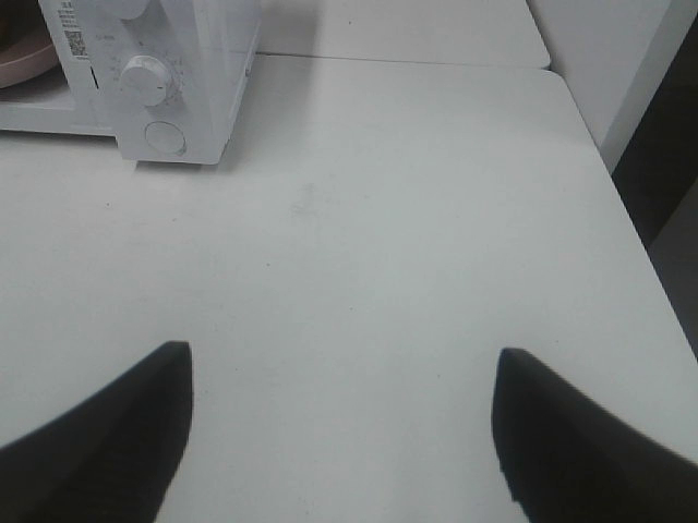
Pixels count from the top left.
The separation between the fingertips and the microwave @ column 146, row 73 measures 39.3 cm.
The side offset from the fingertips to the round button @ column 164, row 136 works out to 16.1 cm left.
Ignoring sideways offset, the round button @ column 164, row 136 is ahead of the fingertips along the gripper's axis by 40.5 cm.
